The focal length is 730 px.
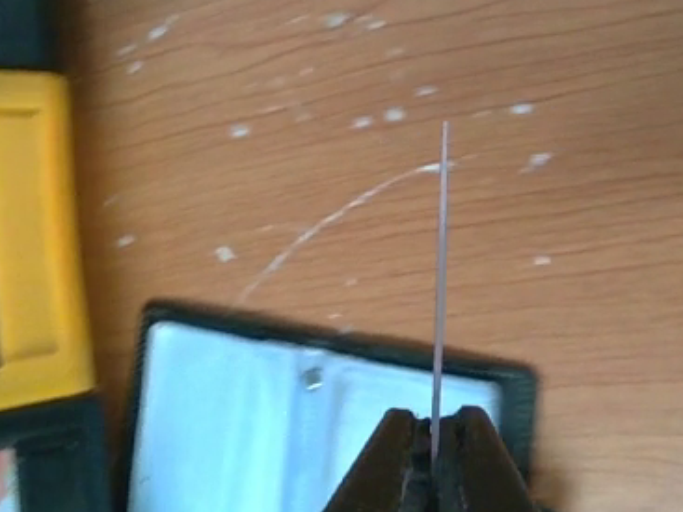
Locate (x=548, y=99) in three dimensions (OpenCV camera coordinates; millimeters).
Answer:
(67, -50, 227)

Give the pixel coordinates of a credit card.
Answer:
(441, 252)

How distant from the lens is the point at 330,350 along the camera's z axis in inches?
10.19

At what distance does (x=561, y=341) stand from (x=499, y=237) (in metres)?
0.038

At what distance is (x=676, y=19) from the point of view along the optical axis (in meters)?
0.208

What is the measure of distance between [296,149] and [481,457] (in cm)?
20.4

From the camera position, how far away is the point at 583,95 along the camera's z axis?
0.222m

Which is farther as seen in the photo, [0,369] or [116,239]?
[116,239]

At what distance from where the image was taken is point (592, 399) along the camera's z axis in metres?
0.221

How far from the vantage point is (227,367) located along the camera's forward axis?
0.271m

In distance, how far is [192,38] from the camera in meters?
0.292

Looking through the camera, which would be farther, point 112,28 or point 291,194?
point 112,28

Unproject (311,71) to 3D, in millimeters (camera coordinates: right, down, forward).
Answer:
(-11, -68, 267)

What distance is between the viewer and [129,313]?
0.998ft

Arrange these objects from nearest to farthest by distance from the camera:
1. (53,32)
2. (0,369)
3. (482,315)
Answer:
(482,315)
(0,369)
(53,32)

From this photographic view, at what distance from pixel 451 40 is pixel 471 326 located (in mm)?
97

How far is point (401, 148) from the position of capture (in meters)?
0.250

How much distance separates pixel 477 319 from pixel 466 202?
0.127ft
